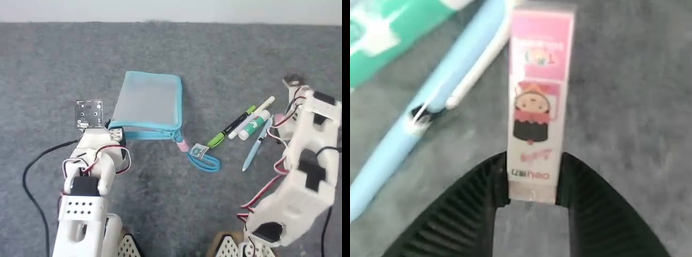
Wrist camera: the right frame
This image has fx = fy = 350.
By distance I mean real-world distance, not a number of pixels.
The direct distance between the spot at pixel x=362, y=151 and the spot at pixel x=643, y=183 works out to 124 millimeters.
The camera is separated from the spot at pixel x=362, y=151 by 159 millimeters.
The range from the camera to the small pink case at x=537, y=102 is 108 millimeters.
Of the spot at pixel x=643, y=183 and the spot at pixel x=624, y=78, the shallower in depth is the spot at pixel x=624, y=78.
